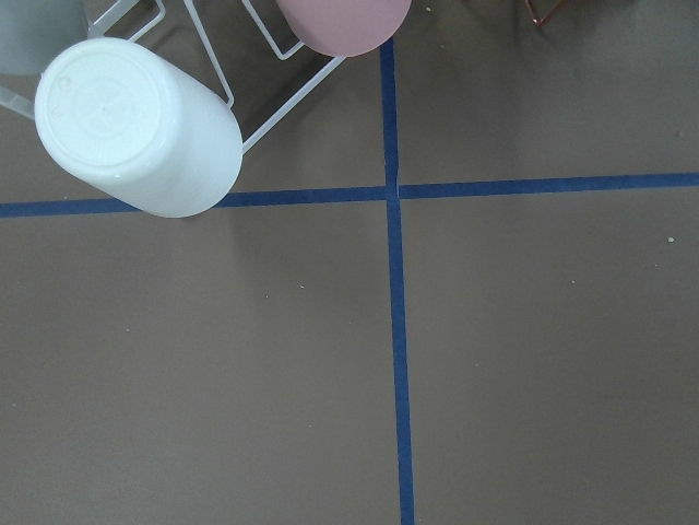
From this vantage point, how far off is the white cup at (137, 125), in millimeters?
Around 192 millimeters
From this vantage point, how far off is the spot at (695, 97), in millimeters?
Around 355 millimeters
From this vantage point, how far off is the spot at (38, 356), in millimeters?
Around 354 millimeters
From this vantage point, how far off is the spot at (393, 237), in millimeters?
Around 355 millimeters
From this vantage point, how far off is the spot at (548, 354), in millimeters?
Around 359 millimeters
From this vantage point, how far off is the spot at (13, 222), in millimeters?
Around 351 millimeters
